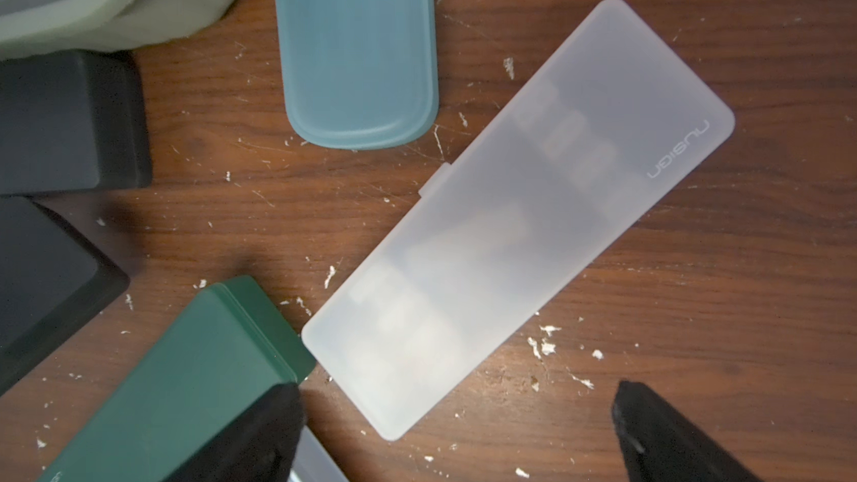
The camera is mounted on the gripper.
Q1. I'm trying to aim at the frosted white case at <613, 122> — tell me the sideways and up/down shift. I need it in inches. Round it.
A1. right: 3, up: 2

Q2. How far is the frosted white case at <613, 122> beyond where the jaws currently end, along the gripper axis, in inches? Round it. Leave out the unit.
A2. 3

